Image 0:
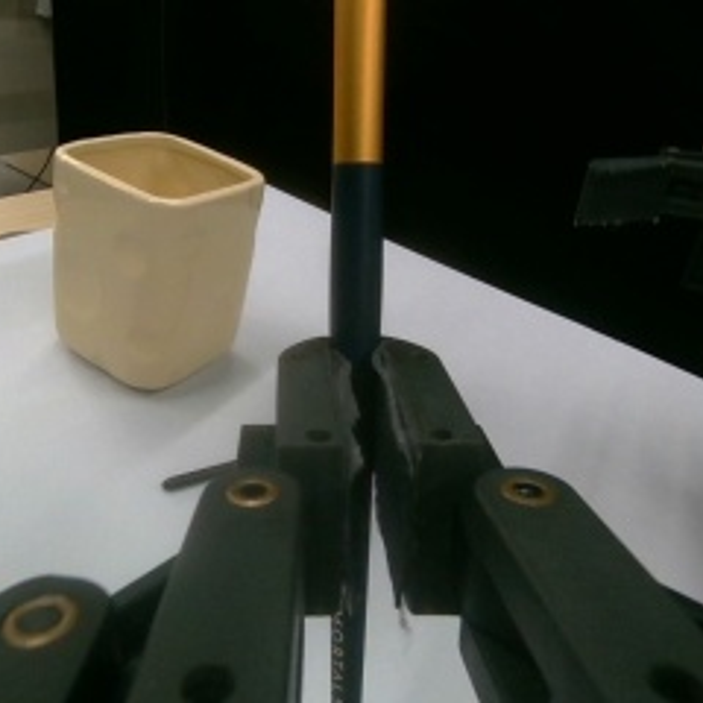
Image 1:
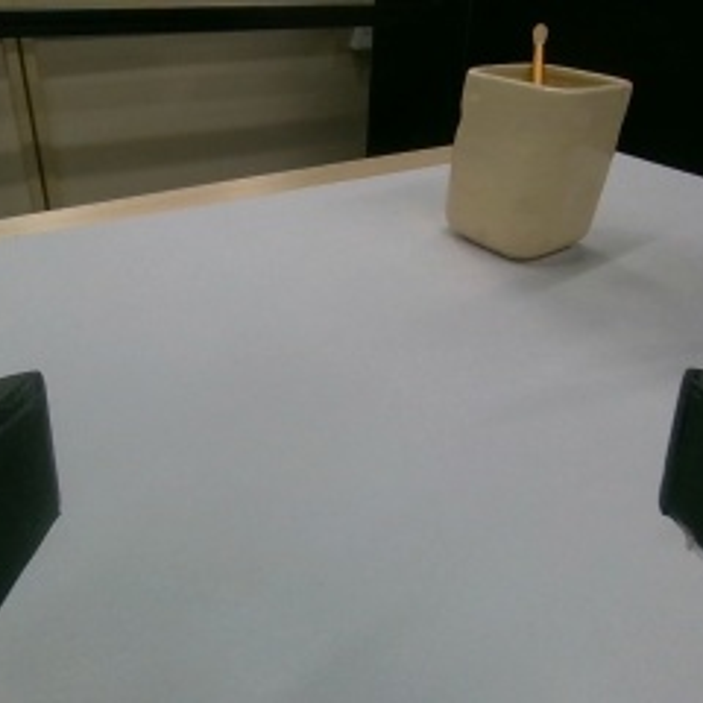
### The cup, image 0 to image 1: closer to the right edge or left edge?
Right edge

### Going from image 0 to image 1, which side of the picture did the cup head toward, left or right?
Right

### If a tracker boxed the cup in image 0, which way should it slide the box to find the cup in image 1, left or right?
Right

